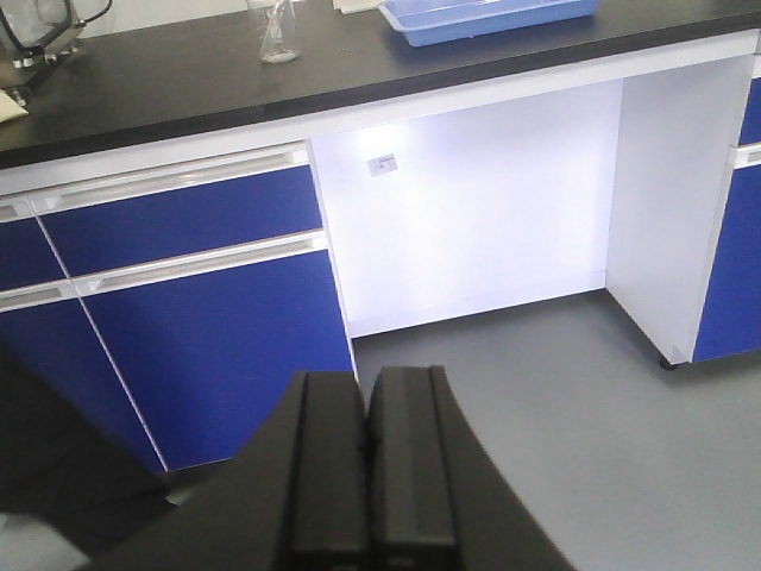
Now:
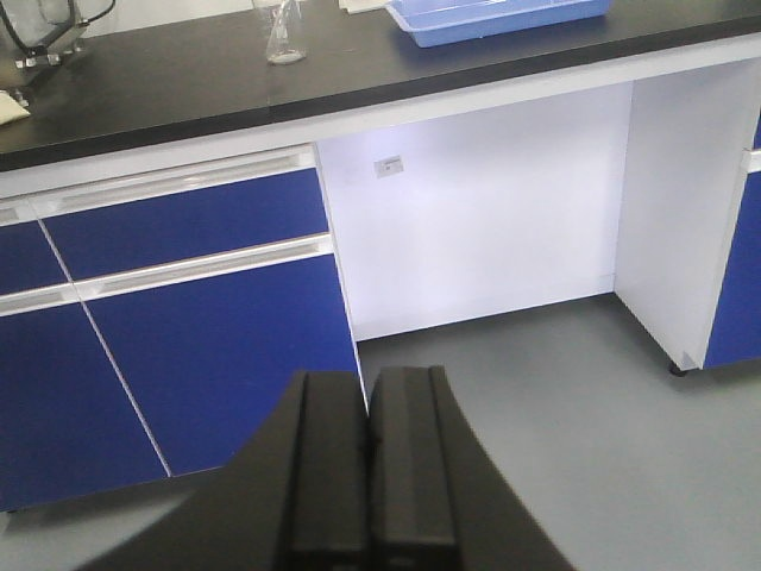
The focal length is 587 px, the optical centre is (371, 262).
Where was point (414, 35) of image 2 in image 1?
[406, 34]
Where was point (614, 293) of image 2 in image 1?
[605, 289]
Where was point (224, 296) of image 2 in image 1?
[219, 292]
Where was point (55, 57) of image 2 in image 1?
[52, 57]
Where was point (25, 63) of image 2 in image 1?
[23, 63]
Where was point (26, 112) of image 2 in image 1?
[24, 111]
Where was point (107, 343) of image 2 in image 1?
[104, 338]
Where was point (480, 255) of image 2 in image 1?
[474, 252]
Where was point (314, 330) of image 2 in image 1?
[308, 325]
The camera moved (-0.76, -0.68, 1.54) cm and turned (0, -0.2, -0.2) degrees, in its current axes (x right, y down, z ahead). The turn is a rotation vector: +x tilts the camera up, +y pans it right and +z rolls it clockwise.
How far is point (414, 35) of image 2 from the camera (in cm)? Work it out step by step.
Same point in image 1: (406, 34)
Lens distortion: small
Corrected for the turn = (406, 34) rotated by (0, 0.2, 0.2) degrees = (409, 34)
Shift in x = 409 - 414 = -5 px, too small to triangulate
Estimated depth ≈ 85.3 cm
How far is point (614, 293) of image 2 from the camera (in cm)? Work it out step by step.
Same point in image 1: (605, 289)
Lens distortion: small
Corrected for the turn = (605, 289) rotated by (0, 0.2, 0.2) degrees = (607, 290)
Shift in x = 607 - 614 = -7 px, too small to triangulate
Estimated depth ≈ 147.1 cm
